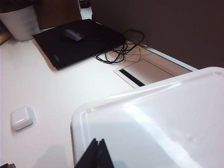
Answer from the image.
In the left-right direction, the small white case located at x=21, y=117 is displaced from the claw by 195 millimeters to the left.
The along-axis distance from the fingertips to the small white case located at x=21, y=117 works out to 191 millimeters.
